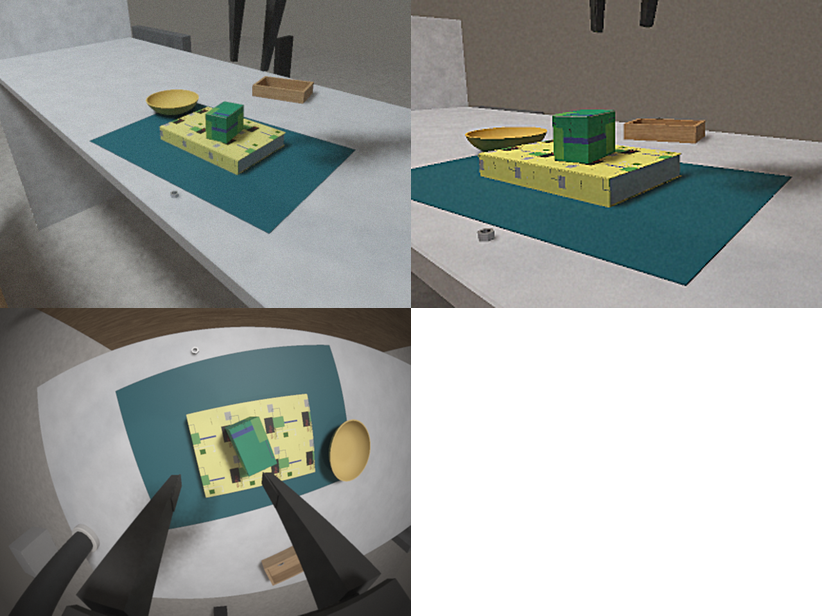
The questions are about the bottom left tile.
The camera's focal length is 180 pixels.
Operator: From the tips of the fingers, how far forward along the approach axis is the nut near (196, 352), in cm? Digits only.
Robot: 19
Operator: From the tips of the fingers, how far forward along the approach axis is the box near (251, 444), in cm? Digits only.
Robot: 10
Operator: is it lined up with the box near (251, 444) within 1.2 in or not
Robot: No
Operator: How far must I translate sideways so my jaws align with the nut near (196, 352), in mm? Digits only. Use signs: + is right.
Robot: -36
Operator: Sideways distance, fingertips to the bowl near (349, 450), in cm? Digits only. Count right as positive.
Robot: +33
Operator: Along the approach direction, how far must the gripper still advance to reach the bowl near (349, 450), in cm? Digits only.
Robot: 18
